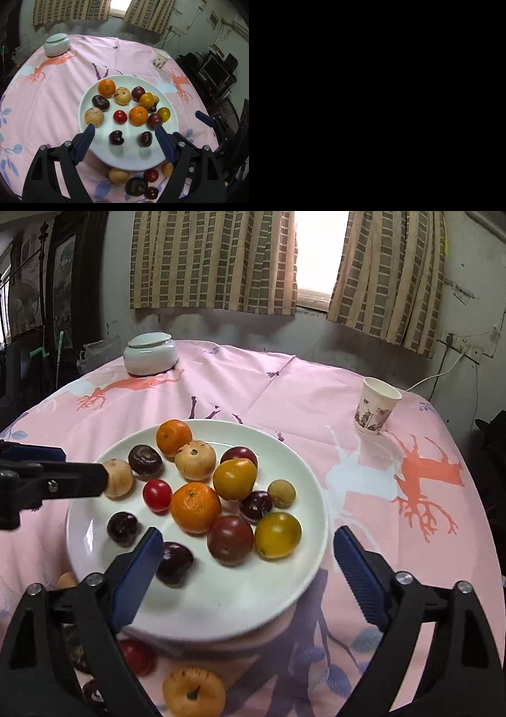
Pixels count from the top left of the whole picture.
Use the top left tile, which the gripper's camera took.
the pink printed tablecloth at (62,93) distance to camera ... 0.230 metres.
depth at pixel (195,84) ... 0.856 metres.
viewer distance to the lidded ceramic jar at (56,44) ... 0.283 metres.
